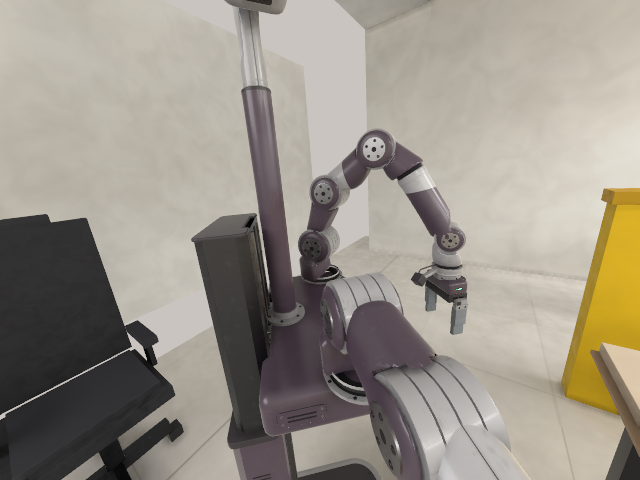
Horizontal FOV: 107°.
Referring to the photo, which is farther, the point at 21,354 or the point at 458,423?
the point at 21,354

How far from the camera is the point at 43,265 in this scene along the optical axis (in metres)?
1.07

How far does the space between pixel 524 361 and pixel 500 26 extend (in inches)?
129.50

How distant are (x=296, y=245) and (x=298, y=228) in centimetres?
34.2

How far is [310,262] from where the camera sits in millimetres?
686

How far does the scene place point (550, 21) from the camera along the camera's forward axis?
2335mm

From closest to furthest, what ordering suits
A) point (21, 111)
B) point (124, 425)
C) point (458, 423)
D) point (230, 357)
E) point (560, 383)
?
point (458, 423) < point (230, 357) < point (124, 425) < point (560, 383) < point (21, 111)

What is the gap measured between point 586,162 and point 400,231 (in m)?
2.08

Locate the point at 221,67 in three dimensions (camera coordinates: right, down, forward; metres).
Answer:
(-1.304, -2.284, 3.151)

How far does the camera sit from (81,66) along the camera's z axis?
211.9 centimetres

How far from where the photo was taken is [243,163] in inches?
140.61

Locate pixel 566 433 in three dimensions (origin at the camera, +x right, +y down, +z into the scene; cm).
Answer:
(129.0, 101.3, 124.6)

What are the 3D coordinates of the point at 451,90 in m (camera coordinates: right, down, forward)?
(1.616, -1.837, 2.925)

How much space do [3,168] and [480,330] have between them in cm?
405.2

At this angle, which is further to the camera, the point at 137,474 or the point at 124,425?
the point at 137,474

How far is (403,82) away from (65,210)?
4.01 metres

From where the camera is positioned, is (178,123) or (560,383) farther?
(178,123)

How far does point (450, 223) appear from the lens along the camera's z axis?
1.787 ft

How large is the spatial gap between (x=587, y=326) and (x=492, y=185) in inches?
83.68

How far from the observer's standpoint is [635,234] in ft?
3.62

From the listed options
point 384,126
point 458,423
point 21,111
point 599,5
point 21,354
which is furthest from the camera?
point 384,126

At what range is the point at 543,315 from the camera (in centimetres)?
217.0

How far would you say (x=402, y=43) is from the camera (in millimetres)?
3087
